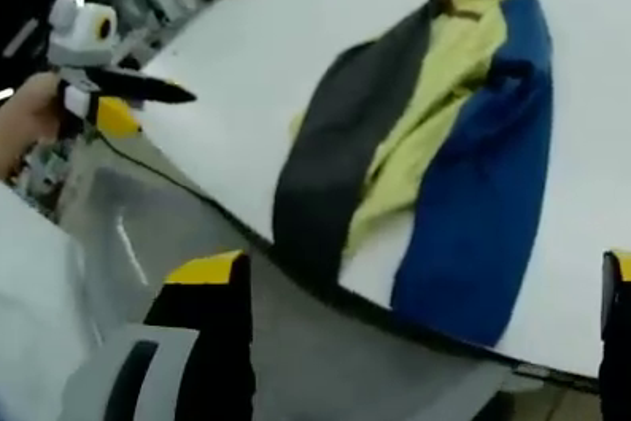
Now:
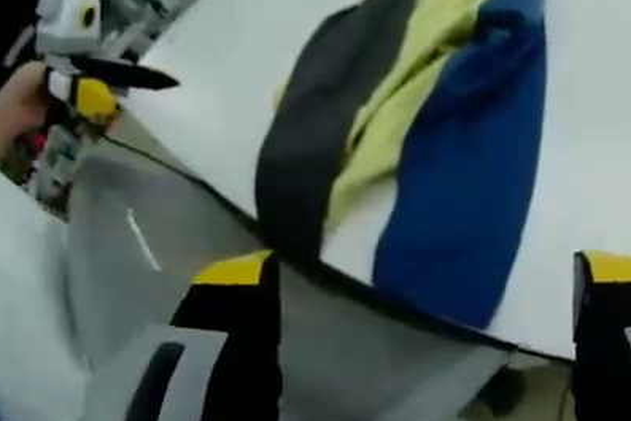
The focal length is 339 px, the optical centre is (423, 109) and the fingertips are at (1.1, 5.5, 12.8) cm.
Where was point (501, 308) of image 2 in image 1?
[509, 328]
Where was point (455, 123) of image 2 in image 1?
[469, 164]
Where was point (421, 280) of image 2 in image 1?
[437, 305]
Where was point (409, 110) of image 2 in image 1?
[426, 150]
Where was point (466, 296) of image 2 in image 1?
[477, 318]
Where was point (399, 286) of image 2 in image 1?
[416, 310]
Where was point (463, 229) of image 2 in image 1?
[475, 260]
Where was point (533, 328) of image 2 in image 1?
[539, 343]
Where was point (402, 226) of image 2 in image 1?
[420, 257]
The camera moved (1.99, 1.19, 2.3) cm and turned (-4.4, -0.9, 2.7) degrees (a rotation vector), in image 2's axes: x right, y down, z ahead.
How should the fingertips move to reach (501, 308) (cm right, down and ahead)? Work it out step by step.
Match in image 1: (509, 328)
Lens distortion: too large to triangulate
Depth by eye ~ 16.9 cm
Right of the camera ~ 4.5 cm
Down from the camera ~ 11.6 cm
Offset = (right, down, depth) - fingertips = (4.5, 11.6, 16.9) - (1.1, 5.5, 12.8) = (3.4, 6.1, 4.1) cm
Between the fingers? no
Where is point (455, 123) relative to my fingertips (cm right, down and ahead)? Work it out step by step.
Match in image 1: (469, 164)
Lens distortion: small
Corrected for the turn = (469, 164) rotated by (4.4, 0.9, -2.7) degrees = (476, 135)
Parallax in x = 476 - 455 = 21 px
Pixels from centre = 476 - 423 = 53 px
Depth = (focal length * move right - pixels from centre * move ahead) / parallax = (339 * 1.99 - 53 * 2.3) / 21 = (674.61 - 121.9) / 21 = 552.71 / 21 = 26.3 cm
Right of the camera = (x - centre x) * depth / focal length = (455 - 423) * 26.3 / 339 = 2.5 cm
Down from the camera = (y - centre y) * depth / focal length = (123 - 109) * 26.3 / 339 = 1.1 cm
Offset = (right, down, depth) - fingertips = (2.5, 1.1, 26.3) - (1.1, 5.5, 12.8) = (1.4, -4.4, 13.5) cm
Between the fingers? no
